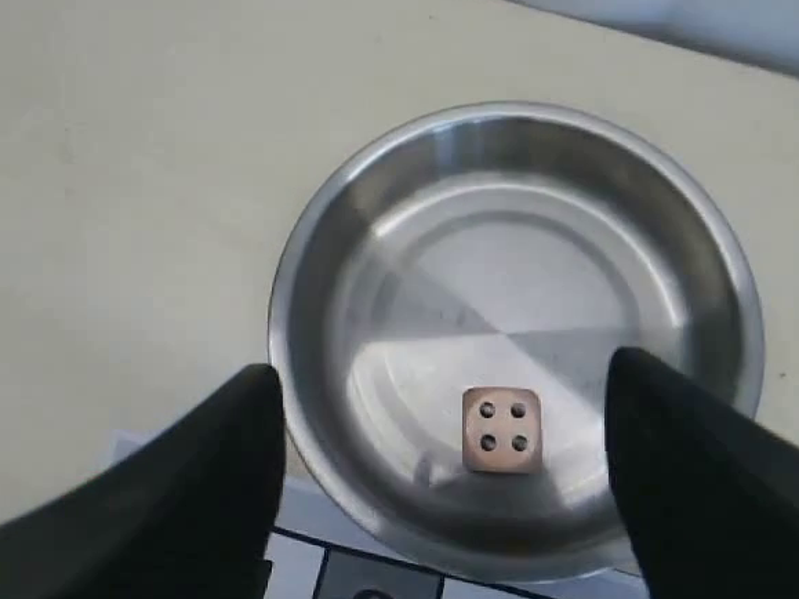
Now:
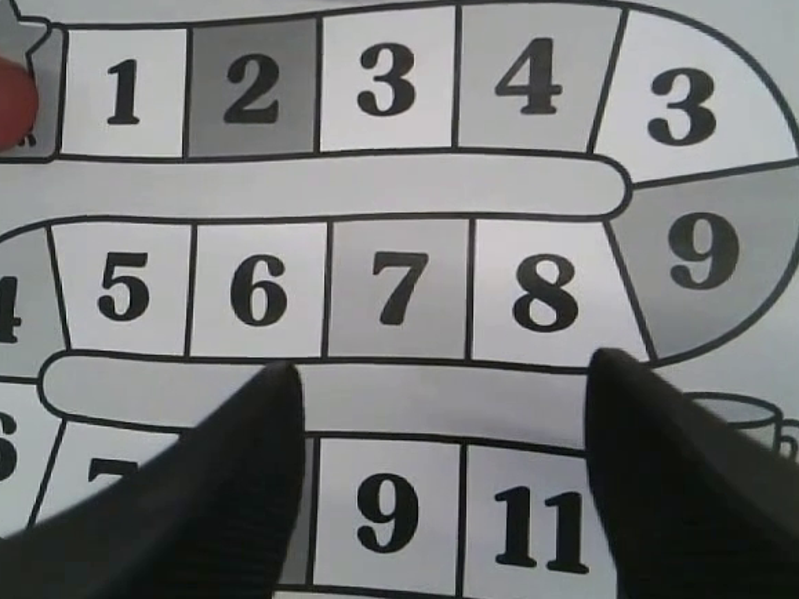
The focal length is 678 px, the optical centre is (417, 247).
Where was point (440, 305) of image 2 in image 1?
out of view
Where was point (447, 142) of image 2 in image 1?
out of view
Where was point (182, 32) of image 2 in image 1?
[319, 548]
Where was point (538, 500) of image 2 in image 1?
out of view
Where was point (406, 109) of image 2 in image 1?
out of view
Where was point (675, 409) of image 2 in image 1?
on the gripper
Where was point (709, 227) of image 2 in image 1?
out of view
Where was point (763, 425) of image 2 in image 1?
out of view
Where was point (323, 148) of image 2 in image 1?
out of view
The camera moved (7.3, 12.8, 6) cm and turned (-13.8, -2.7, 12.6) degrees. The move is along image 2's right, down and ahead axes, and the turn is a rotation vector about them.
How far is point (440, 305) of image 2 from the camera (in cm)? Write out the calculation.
In image 1: out of view, so can't triangulate
Depth ≈ 21.0 cm
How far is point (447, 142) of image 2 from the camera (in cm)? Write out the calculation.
In image 1: out of view, so can't triangulate
Depth ≈ 21.3 cm
